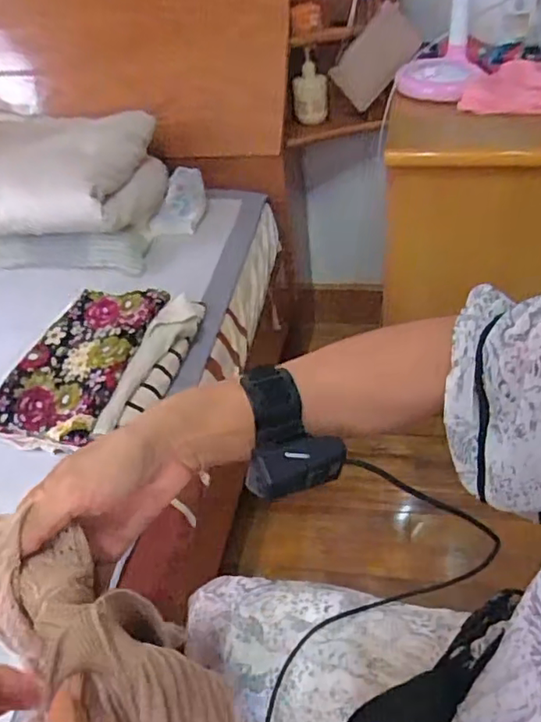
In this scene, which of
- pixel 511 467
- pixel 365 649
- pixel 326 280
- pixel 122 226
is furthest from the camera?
pixel 326 280

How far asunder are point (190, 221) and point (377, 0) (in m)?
0.568

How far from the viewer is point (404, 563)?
1173mm

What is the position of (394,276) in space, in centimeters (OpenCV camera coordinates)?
(25.4, -16.2, 118.4)

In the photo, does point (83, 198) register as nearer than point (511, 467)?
No

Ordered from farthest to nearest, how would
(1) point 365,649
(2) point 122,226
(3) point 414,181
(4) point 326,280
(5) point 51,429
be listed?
(4) point 326,280
(2) point 122,226
(3) point 414,181
(5) point 51,429
(1) point 365,649

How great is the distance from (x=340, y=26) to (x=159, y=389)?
89.4 centimetres

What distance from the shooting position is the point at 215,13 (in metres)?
1.298

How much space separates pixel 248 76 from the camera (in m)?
1.374

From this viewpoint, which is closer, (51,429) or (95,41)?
(51,429)

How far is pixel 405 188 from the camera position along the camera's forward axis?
1.024 m

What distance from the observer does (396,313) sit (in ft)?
4.120

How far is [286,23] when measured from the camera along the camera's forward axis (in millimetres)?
1295

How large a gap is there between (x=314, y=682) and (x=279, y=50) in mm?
1248

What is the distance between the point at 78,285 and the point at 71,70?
0.529 metres

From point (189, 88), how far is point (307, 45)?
28.0 centimetres

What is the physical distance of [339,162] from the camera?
4.681ft

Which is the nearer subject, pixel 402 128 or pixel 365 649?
pixel 365 649

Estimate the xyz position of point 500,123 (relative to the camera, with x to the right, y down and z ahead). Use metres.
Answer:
(0.406, -0.402, 1.058)

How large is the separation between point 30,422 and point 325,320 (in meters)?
1.125

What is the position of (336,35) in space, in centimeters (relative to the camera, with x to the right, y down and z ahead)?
(14.5, -65.4, 132.3)

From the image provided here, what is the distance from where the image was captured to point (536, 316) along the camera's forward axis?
36.9 centimetres

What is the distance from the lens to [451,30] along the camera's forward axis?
1.321 meters
